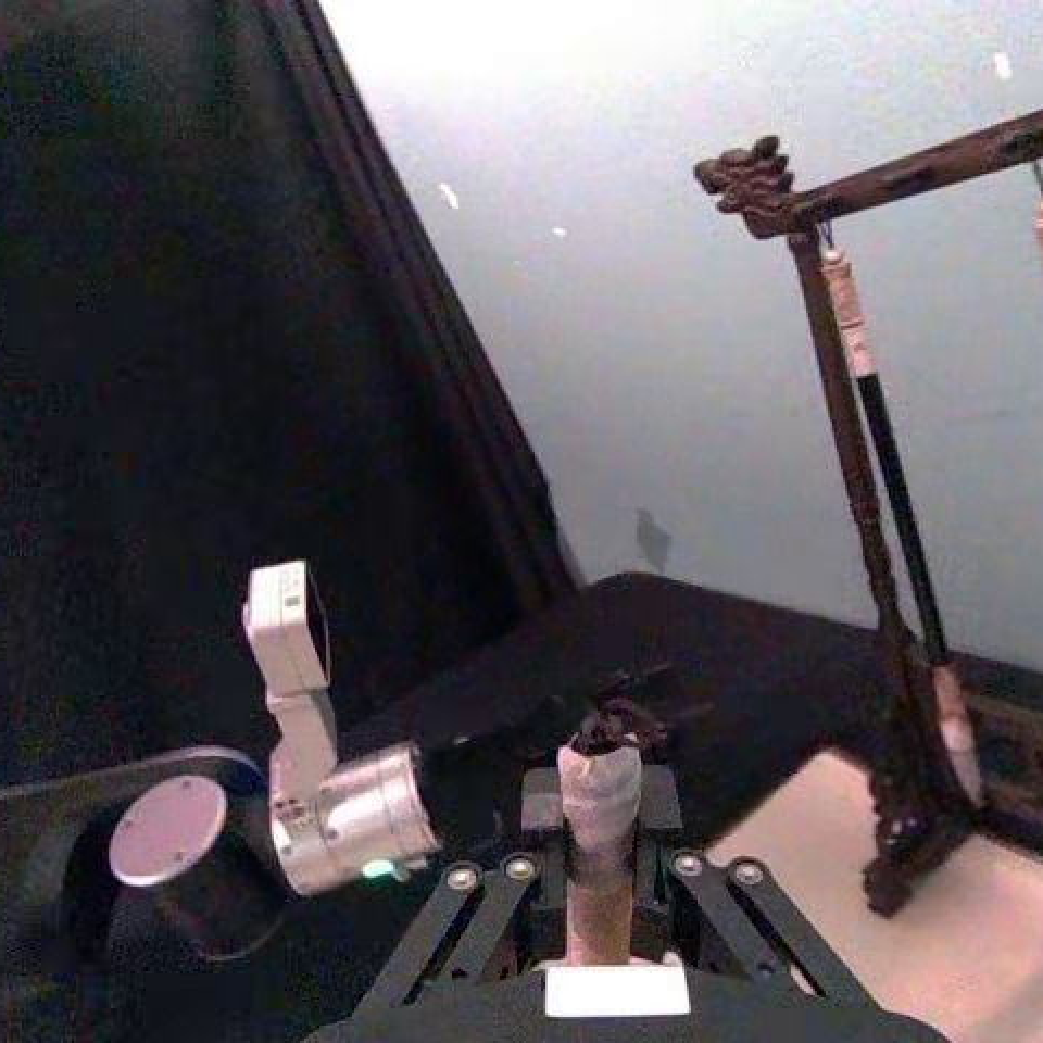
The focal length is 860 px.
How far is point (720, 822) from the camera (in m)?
0.536
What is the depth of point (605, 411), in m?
0.876
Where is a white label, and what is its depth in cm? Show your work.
Position in the image: (574, 989)
Edges: (545, 993), (687, 990)
Size in the image = sqrt((687 - 545)**2 + (993 - 990)**2) = 142 px
Physical size ~ 1.6 cm
Depth = focal length * physical size / size in the image = 860 * 1.6 / 142 = 9.7 cm
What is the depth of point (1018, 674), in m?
0.565
